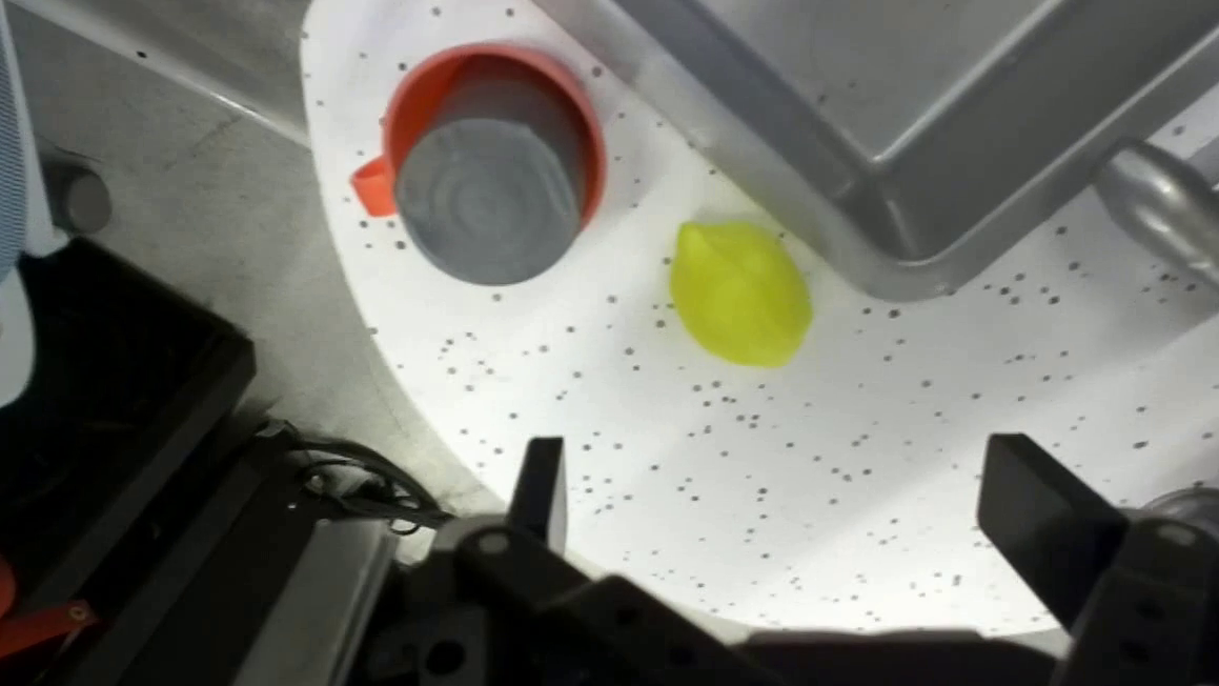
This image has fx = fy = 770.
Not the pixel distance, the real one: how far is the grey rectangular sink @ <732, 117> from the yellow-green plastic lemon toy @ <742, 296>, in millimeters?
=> 52
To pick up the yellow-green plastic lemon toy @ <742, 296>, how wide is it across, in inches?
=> 1.7
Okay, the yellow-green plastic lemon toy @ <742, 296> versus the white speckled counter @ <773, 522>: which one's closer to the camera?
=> yellow-green plastic lemon toy
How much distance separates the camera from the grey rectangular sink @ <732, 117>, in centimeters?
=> 22.2
